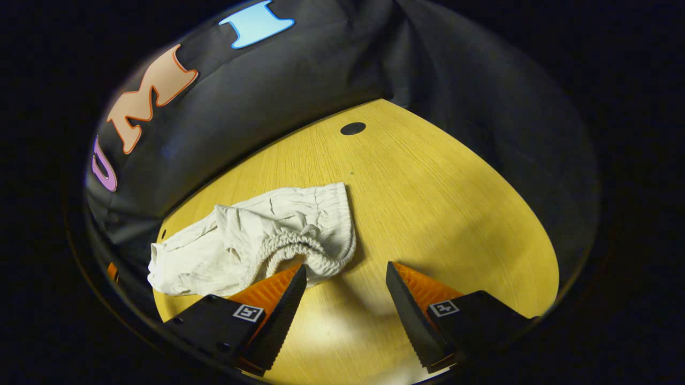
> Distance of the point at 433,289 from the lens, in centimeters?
about 8.9 centimeters
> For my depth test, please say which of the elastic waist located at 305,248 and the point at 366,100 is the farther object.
the point at 366,100
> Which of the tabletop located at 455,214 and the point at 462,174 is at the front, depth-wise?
the tabletop located at 455,214
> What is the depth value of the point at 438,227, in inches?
about 6.1 inches
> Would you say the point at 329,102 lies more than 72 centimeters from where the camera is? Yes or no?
no
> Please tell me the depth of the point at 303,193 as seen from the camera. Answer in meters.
about 0.236 meters
